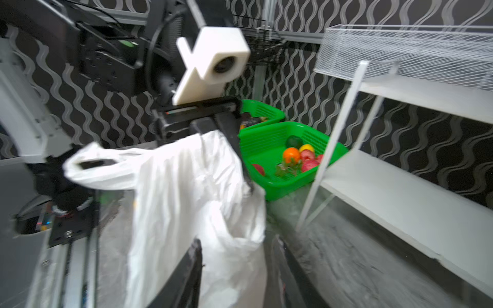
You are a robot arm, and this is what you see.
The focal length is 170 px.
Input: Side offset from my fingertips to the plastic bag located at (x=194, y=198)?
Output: left: 32 millimeters
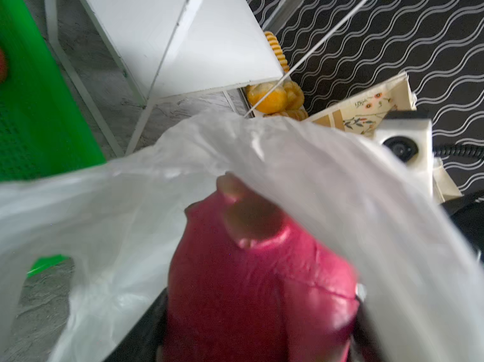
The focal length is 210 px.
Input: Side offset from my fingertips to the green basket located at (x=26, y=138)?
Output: left: 294 millimeters
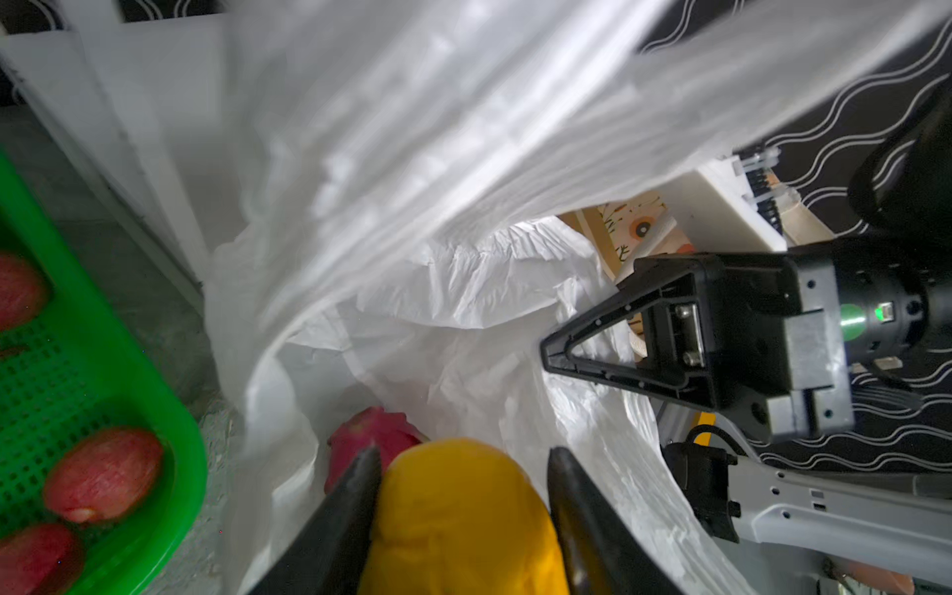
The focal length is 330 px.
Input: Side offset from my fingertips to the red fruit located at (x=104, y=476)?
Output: left: 244 millimeters
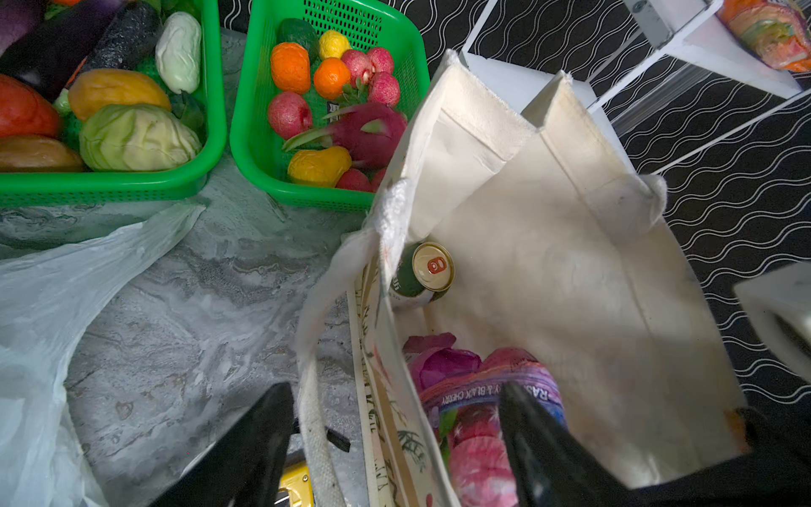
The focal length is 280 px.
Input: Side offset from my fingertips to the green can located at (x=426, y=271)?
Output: right: 34 millimeters
